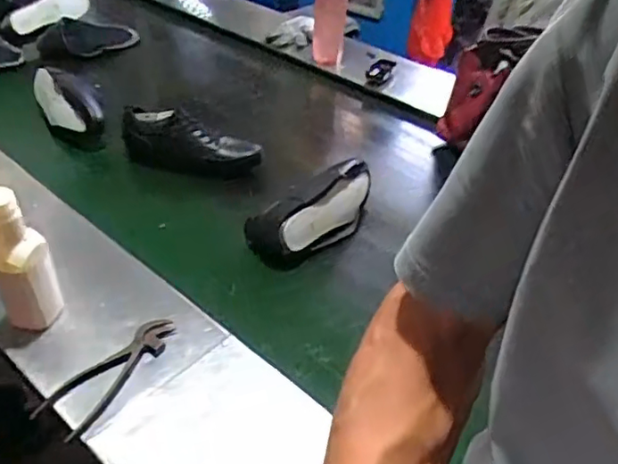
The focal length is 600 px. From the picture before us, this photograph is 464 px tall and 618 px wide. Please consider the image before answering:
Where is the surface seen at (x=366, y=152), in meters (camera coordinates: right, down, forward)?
(0.126, -0.173, 1.302)

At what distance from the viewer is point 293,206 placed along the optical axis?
977 mm

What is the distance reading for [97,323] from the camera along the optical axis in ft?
2.780

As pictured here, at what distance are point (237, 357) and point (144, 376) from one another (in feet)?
0.399

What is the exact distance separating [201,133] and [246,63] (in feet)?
1.064

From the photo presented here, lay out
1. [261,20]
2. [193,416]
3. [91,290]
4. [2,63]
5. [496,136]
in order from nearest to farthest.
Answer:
[496,136] < [193,416] < [91,290] < [2,63] < [261,20]

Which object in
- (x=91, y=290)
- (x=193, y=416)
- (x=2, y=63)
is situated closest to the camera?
(x=193, y=416)

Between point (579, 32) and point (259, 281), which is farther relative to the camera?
point (259, 281)

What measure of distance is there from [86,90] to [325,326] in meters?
0.724

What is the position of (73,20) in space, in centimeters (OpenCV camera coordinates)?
(-69.6, -62.4, 177.1)

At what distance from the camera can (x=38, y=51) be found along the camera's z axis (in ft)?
5.674

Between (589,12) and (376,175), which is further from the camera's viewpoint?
(376,175)

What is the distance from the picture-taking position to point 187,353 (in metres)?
0.808

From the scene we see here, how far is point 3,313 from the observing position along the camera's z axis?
32.03 inches

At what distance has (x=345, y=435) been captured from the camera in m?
0.374

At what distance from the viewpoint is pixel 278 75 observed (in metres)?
1.436

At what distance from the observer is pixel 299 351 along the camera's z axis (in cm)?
88.9

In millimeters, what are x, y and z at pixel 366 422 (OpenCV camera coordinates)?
(36, 116, 372)

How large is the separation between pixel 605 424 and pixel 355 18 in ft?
8.731

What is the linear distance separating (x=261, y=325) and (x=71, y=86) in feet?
2.248

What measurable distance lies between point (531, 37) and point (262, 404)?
94.8cm

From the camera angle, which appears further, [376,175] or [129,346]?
[376,175]

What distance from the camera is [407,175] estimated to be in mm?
1313
